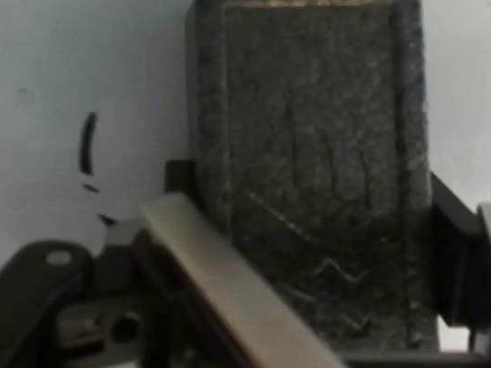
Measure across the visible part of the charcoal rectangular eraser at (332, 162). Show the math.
Real size ≈ 4.8 cm
Endpoints: (197, 169), (427, 158)
Apparent size = sqrt((427 - 197)^2 + (169 - 158)^2) = 230 px
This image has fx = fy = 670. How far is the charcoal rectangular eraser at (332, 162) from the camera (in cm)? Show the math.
Distance from the camera = focal length * real size / apparent size = 670 * 4.8 / 230 = 14.0 cm
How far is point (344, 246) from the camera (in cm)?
13.7
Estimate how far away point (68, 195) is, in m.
0.169
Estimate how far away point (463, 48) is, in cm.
18.0
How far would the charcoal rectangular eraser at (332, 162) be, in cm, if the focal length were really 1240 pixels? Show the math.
Distance from the camera = focal length * real size / apparent size = 1240 * 4.8 / 230 = 25.9 cm
